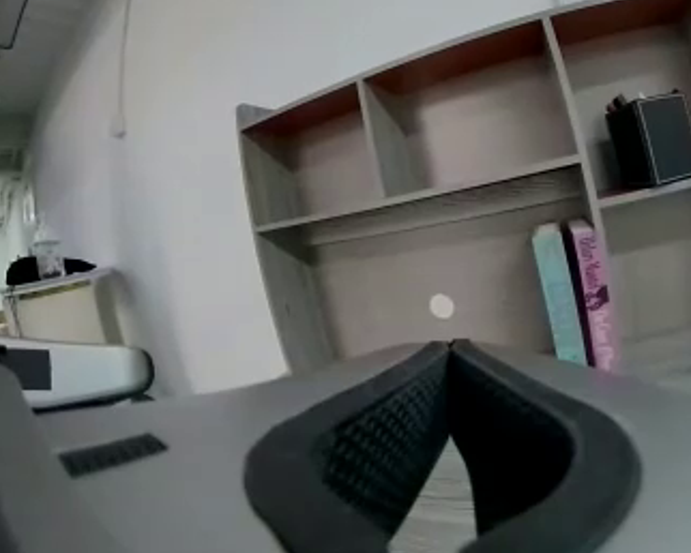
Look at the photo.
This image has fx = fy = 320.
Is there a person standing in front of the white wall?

No, nobody is there.

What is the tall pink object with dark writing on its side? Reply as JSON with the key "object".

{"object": "book"}

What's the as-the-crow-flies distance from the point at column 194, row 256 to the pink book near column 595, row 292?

around 43.3 inches

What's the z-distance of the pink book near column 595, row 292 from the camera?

around 13.0 inches

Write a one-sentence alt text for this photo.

A dark gripper points toward a wooden shelf unit against a white wall, with a few items on its shelves.

